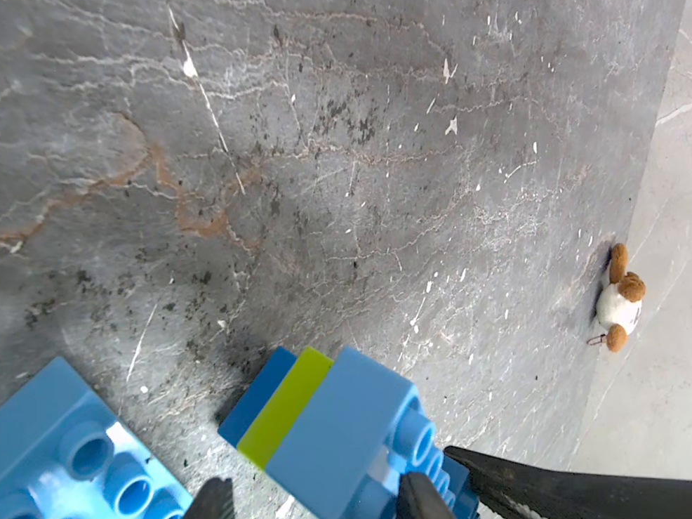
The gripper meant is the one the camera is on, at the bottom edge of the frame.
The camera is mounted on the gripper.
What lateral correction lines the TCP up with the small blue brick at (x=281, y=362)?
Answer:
0.011 metres left
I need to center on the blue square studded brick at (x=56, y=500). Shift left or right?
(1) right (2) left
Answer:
(2)
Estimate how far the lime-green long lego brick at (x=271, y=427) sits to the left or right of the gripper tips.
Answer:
0.012 metres left
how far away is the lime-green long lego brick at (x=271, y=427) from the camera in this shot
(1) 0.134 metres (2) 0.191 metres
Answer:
(1)
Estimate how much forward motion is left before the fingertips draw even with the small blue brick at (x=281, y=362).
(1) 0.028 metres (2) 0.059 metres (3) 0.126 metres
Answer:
(2)
